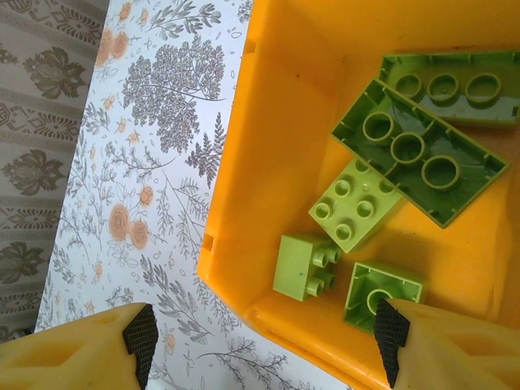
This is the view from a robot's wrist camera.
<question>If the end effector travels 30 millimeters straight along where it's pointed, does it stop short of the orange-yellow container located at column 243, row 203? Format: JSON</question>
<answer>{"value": true}</answer>
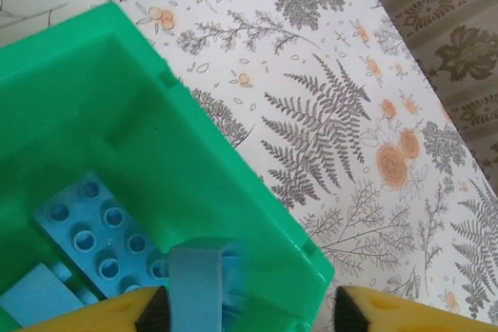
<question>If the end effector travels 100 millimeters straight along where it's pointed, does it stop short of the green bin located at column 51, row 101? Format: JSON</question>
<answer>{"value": false}</answer>
